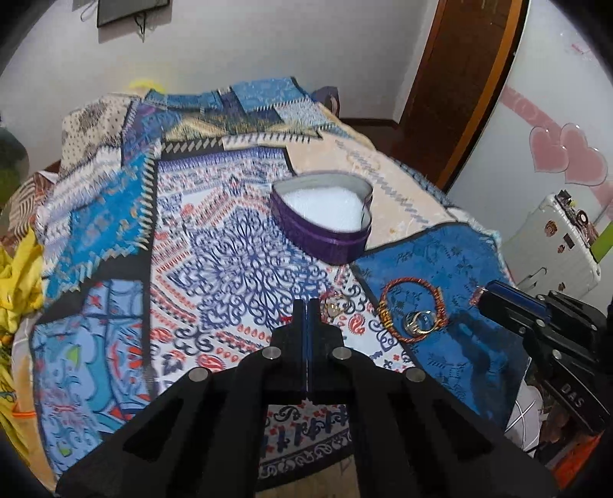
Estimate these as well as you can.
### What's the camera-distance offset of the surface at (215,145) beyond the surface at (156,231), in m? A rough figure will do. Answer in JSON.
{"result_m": 0.08}

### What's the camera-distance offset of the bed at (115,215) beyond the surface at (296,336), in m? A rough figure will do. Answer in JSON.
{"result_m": 0.09}

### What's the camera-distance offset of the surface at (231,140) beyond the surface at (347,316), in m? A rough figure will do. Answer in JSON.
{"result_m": 0.11}

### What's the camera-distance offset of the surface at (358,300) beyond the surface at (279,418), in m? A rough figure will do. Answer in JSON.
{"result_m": 0.07}

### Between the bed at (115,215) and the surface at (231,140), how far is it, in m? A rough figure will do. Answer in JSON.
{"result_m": 0.18}

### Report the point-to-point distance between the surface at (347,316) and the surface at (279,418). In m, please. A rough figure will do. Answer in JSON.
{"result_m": 0.09}

